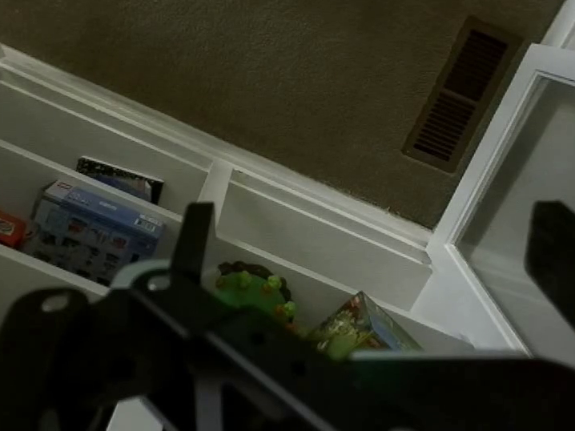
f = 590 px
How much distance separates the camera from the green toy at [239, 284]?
0.944 m
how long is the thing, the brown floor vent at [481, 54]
0.321 m
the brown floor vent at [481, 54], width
0.125 m
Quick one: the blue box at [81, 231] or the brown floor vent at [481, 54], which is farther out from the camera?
the brown floor vent
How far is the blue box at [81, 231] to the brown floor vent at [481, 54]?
0.876 m
